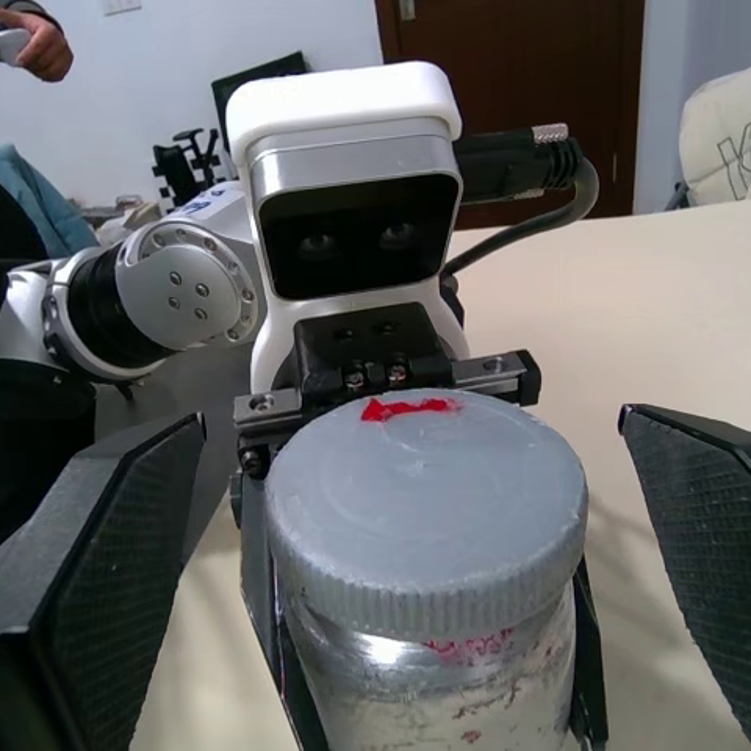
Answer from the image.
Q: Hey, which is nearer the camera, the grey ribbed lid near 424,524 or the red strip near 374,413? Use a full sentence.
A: Of the grey ribbed lid near 424,524 and the red strip near 374,413, the lower depth value goes to the grey ribbed lid.
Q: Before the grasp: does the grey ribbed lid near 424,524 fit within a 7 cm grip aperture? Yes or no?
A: Yes.
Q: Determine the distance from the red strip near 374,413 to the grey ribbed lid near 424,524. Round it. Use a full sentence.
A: The distance separating the red strip near 374,413 and the grey ribbed lid near 424,524 is roughly 1 in.
